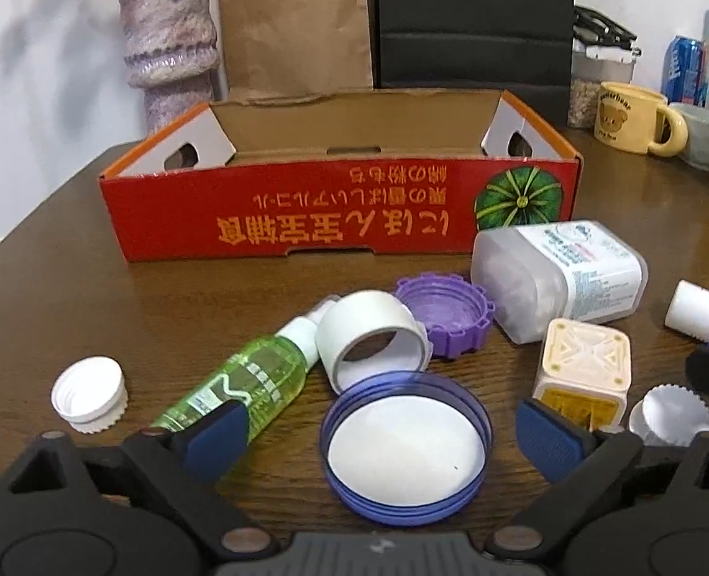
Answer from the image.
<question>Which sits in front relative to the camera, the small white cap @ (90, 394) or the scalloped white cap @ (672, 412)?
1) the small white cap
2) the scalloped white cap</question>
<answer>2)</answer>
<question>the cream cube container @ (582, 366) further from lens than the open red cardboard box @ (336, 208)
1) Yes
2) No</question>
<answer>2)</answer>
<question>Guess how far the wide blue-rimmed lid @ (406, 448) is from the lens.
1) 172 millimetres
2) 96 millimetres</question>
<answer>1)</answer>
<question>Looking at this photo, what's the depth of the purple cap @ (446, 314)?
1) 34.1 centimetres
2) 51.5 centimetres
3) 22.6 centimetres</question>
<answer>3)</answer>
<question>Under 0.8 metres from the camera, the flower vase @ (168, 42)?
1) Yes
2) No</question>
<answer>1)</answer>
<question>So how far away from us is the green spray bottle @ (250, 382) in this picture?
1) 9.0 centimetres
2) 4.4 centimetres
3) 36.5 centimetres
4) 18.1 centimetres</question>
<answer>4)</answer>
